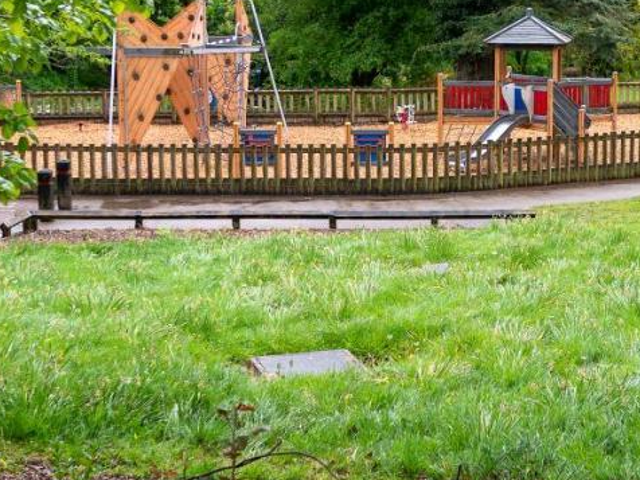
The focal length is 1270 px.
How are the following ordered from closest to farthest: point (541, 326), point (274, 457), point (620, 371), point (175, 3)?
point (274, 457), point (620, 371), point (541, 326), point (175, 3)

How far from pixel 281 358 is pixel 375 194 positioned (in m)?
15.4

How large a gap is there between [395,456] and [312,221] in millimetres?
14484

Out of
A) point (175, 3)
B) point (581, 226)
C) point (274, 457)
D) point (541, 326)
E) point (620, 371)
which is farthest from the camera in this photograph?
point (175, 3)

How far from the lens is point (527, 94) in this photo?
32.7 metres

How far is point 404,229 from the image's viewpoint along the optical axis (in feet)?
59.3

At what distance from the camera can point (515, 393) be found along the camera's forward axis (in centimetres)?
799

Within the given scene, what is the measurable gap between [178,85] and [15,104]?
2119 cm

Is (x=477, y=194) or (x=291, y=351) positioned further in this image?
(x=477, y=194)

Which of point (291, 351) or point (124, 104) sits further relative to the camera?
point (124, 104)

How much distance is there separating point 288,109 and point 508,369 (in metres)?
32.0

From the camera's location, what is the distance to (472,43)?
119 feet

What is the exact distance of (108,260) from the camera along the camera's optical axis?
47.3 ft

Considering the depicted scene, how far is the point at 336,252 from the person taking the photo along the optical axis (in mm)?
14026

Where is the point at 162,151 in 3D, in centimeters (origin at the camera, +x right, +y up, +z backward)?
(-304, 174, -2509)

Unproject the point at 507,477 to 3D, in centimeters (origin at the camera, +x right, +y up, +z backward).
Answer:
(98, -124, -657)

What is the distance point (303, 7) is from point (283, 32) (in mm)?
1649

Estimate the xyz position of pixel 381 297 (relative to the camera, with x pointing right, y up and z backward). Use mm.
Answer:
(549, -513, -11286)

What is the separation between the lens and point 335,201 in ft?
79.0

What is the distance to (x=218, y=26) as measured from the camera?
163ft

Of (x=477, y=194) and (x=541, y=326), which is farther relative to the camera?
(x=477, y=194)

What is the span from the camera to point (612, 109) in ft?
120

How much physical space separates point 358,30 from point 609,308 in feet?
106
